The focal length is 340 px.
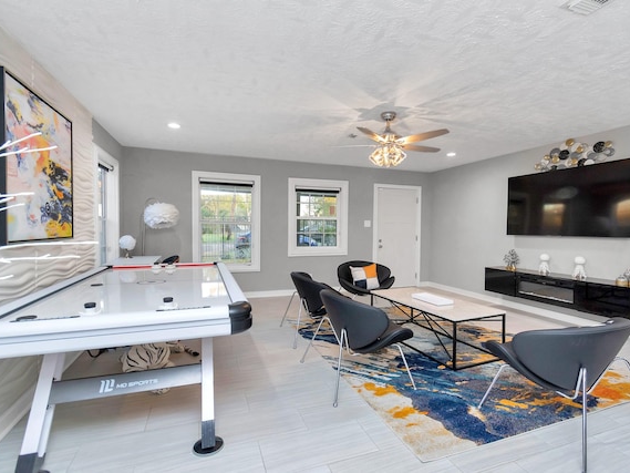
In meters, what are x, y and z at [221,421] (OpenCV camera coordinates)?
(-0.60, 1.20, 2.24)

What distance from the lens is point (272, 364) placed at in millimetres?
3105

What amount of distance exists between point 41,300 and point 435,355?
10.4 ft

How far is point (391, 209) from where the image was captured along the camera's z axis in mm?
6800

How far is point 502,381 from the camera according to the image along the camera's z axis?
110 inches

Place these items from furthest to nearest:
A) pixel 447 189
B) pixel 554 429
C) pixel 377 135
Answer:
1. pixel 447 189
2. pixel 377 135
3. pixel 554 429

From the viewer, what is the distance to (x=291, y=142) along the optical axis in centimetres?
478

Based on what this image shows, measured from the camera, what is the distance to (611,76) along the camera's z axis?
2662 millimetres

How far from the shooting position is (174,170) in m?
5.46

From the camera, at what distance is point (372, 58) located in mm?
2477

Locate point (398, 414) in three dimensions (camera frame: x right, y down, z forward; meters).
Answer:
(0.56, 1.20, 2.30)

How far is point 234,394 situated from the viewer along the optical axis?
2569 mm

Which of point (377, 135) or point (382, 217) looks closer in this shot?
point (377, 135)

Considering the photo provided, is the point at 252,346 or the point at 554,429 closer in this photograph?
the point at 554,429

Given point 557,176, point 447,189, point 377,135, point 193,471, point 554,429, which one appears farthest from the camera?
point 447,189

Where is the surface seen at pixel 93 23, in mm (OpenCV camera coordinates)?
(-1352, -1301, 2131)

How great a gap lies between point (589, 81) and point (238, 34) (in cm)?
278

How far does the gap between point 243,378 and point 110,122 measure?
10.7 feet

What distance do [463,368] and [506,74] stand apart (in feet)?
8.12

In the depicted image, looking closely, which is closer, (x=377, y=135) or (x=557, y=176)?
(x=377, y=135)

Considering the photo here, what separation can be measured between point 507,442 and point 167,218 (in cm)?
442

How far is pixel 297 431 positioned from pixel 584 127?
4465 millimetres

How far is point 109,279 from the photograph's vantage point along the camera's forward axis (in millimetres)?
2872
